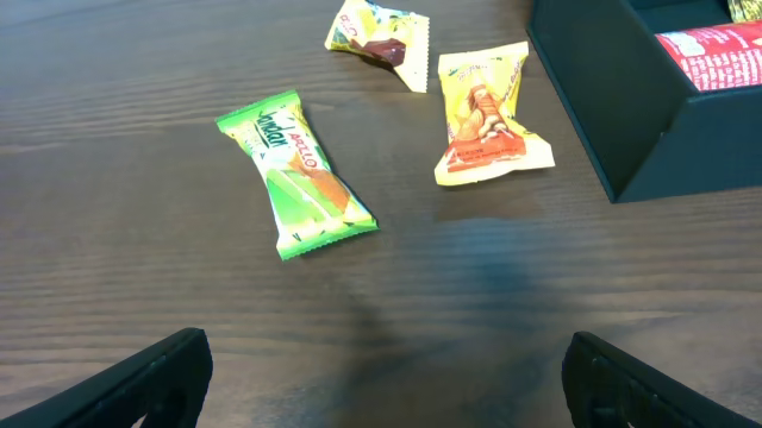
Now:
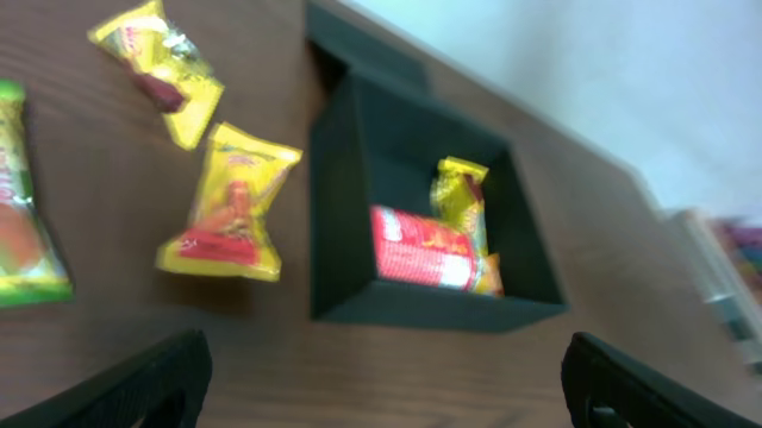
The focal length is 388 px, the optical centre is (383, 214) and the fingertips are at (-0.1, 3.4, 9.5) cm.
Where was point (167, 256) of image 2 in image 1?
[440, 173]
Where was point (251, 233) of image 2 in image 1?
[507, 127]
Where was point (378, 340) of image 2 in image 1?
[717, 207]
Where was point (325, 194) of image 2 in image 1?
[573, 66]
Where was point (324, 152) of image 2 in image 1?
[554, 31]
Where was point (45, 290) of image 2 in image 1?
[359, 225]
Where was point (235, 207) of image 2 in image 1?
[481, 108]
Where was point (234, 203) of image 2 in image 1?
[478, 105]
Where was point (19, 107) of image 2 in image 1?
[299, 108]
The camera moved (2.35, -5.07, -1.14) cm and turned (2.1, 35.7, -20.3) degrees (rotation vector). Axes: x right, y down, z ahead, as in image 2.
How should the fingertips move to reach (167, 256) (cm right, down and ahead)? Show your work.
In image 1: (440, 173)
Lens distortion: small
Without the rotation = (440, 173) rotated by (-2.1, -35.7, 20.3) degrees = (198, 162)
Disparity in y = 162 - 256 = -94 px
Pixels from centre = 162 - 214 = -52 px
Depth = (focal length * move down - pixels from centre * move ahead) / disparity = (388 * (-5.07) - (-52) * (-1.14)) / (-94) = (-1967.16 - 59.28) / (-94) = -2026.44 / (-94) = 21.6 cm
Right of the camera ≈ -12.2 cm
Down from the camera ≈ 2.3 cm
Offset = (right, down, depth) - fingertips = (-12.2, 2.3, 21.6) - (-0.1, 3.4, 9.5) = (-12.1, -1.1, 12.1) cm
Is that point where the fingertips would close? no
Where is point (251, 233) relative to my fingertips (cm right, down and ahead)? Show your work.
In image 1: (507, 127)
Lens distortion: small
Without the rotation = (507, 127) rotated by (-2.1, -35.7, 20.3) degrees = (282, 148)
Disparity in y = 148 - 233 = -85 px
Pixels from centre = 148 - 214 = -66 px
Depth = (focal length * move down - pixels from centre * move ahead) / disparity = (388 * (-5.07) - (-66) * (-1.14)) / (-85) = (-1967.16 - 75.24) / (-85) = -2042.4 / (-85) = 24.0 cm
Right of the camera = (x - centre x) * depth / focal length = (251 - 383) * 24.0 / 388 = -8.2 cm
Down from the camera = (y - centre y) * depth / focal length = (233 - 214) * 24.0 / 388 = 1.2 cm
Offset = (right, down, depth) - fingertips = (-8.2, 1.2, 24.0) - (-0.1, 3.4, 9.5) = (-8.1, -2.2, 14.5) cm
Is that point where the fingertips would close? no
